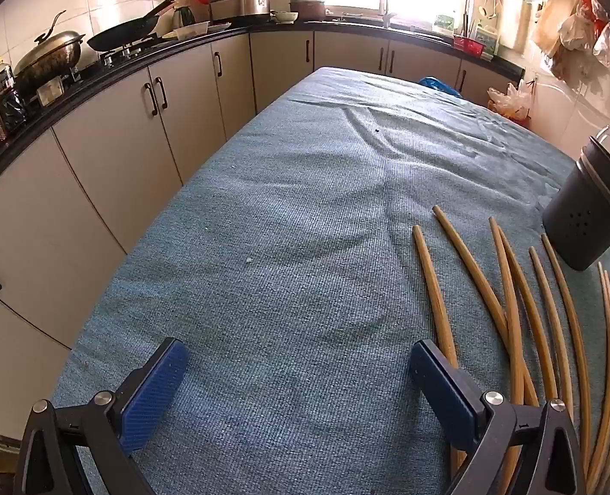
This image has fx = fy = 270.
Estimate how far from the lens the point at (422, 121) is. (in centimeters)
~27.2 centimeters
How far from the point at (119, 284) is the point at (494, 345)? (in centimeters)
~21.3 centimeters
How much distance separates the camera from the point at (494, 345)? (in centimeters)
~10.9 centimeters
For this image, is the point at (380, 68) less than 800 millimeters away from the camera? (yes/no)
no
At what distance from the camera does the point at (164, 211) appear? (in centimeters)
~16.1 centimeters
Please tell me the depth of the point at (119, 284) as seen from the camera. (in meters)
~0.125 meters
